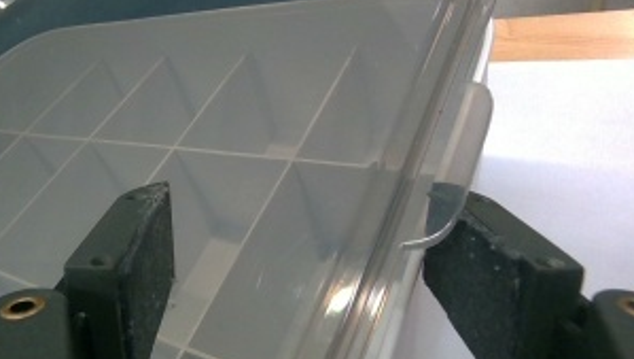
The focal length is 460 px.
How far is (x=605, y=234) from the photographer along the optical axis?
0.19 meters

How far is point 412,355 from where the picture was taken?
17.2 centimetres

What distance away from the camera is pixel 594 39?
29.5 cm

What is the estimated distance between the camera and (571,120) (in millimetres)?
234

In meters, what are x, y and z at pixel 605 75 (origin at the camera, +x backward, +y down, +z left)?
(-0.248, -0.052, -0.142)

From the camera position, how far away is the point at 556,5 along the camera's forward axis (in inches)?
55.86

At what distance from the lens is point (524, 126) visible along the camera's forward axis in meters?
0.24

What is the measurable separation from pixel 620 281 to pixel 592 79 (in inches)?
4.63

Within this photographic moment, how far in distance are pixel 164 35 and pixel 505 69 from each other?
19.6cm

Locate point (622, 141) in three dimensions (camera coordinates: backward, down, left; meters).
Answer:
(-0.218, -0.016, -0.132)

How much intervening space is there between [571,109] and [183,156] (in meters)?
0.19

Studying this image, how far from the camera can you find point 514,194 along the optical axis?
0.21 metres

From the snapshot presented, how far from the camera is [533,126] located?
23.8 centimetres

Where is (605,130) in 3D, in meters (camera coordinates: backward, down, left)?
(-0.225, -0.022, -0.129)

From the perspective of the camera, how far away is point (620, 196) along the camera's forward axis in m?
0.20
